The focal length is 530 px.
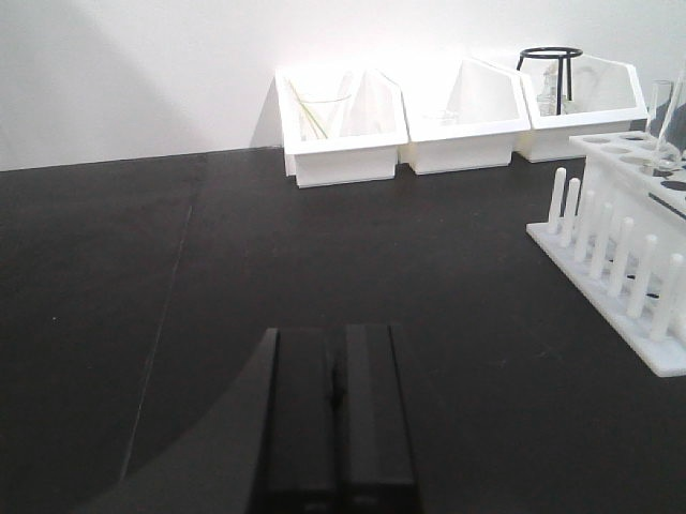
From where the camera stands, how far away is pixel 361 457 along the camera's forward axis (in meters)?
0.075

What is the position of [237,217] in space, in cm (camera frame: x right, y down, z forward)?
(-11.0, -1.8, 62.6)

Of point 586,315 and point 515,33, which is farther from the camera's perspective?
point 515,33

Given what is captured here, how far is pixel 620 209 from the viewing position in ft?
1.432

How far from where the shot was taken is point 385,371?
9.5 centimetres

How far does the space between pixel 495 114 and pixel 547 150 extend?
0.284 feet

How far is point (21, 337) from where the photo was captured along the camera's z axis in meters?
0.438

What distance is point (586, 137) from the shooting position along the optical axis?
49.8 cm

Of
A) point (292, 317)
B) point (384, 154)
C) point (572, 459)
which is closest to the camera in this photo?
point (572, 459)

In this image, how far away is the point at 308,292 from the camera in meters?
0.472

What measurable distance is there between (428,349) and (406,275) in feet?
0.347

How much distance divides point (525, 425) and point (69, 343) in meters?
0.347

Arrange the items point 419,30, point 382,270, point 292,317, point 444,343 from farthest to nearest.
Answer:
point 419,30
point 382,270
point 292,317
point 444,343

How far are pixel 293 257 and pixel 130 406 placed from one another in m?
0.218

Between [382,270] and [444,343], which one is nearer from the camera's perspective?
[444,343]

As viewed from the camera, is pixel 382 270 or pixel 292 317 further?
pixel 382 270

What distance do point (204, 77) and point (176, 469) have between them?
2.702ft

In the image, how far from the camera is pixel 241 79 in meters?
0.837

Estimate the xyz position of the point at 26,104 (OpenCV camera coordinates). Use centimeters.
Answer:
(-46.4, -19.6, 81.3)

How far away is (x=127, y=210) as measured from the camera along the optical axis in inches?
26.29

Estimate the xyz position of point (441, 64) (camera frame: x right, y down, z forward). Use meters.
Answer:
(0.180, -0.272, 0.856)

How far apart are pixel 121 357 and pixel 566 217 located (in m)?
0.409

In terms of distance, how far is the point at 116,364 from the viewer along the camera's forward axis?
1.318 ft
